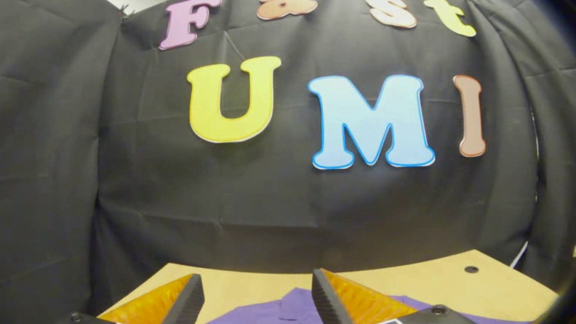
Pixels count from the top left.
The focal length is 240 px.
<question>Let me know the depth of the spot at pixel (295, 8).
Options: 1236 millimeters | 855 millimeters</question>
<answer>855 millimeters</answer>
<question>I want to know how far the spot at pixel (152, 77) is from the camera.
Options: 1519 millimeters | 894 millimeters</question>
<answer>894 millimeters</answer>
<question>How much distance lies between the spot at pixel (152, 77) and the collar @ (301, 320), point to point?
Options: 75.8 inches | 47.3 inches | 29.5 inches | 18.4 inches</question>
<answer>47.3 inches</answer>
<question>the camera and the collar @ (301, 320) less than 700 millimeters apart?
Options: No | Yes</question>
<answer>Yes</answer>
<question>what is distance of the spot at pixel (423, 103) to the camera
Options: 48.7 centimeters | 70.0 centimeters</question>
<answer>70.0 centimeters</answer>
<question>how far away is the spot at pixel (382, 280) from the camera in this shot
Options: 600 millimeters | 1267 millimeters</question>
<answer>600 millimeters</answer>
